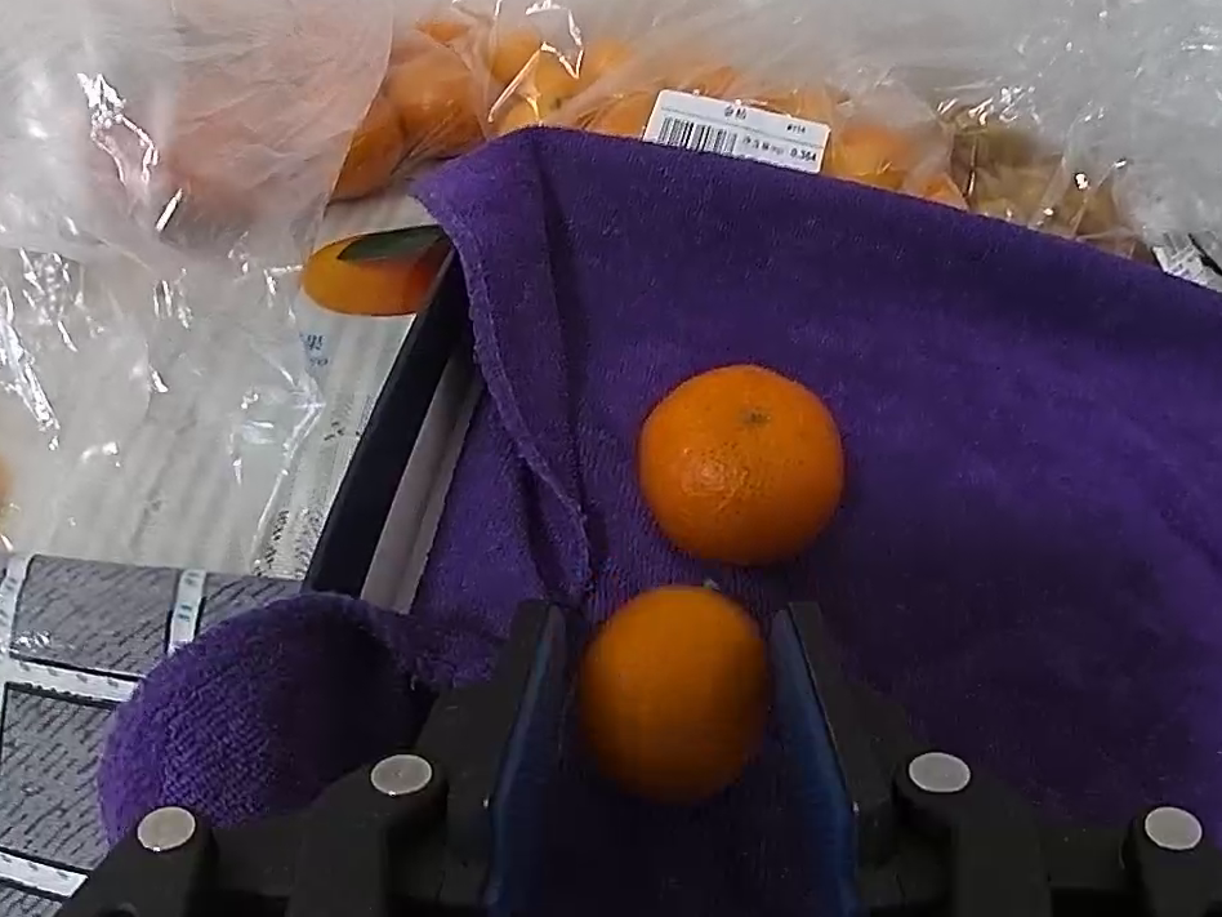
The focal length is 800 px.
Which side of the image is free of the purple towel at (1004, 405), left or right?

left

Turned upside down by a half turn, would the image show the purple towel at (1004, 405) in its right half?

no

